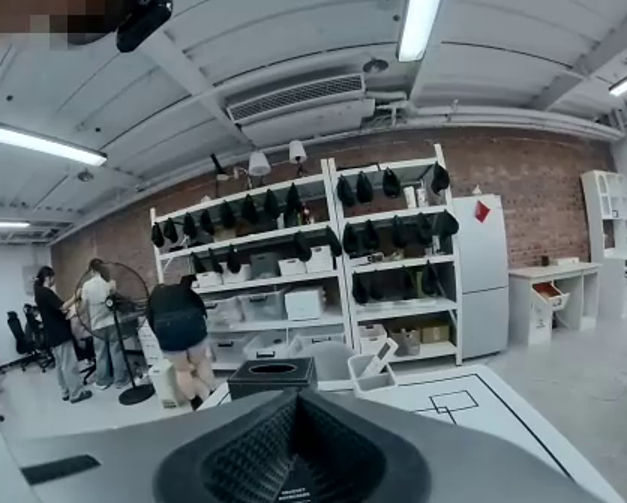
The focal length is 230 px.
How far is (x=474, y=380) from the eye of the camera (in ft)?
1.57

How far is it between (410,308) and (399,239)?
0.65m

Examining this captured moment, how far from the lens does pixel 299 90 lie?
6.480ft

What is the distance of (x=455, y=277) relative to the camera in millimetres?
1917

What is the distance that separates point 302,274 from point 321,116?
169.0cm

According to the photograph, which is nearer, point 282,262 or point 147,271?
point 282,262

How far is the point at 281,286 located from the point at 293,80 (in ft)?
7.25

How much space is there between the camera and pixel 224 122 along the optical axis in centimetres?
228.9

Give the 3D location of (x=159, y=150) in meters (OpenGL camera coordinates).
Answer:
(-2.136, 1.488, -2.729)

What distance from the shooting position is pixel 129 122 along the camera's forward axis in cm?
196.9

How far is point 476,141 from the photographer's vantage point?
2525mm

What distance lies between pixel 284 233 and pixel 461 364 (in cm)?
219.6

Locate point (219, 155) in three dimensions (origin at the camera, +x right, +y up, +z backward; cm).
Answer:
(-130.5, 139.2, -299.3)

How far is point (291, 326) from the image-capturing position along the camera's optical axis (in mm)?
2081

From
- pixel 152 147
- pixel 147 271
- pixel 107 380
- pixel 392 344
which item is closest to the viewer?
pixel 392 344

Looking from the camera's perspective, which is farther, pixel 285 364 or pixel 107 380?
pixel 107 380

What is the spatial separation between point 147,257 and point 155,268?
24.5 cm

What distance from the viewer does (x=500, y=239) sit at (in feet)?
6.17

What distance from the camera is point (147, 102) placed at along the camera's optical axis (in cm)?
181.5

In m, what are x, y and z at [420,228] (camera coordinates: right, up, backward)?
(0.922, 0.207, -1.877)

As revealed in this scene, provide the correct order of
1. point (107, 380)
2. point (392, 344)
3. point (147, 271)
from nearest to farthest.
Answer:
point (392, 344), point (107, 380), point (147, 271)

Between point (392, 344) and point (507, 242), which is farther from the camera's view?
point (507, 242)

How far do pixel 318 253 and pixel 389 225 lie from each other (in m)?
0.73
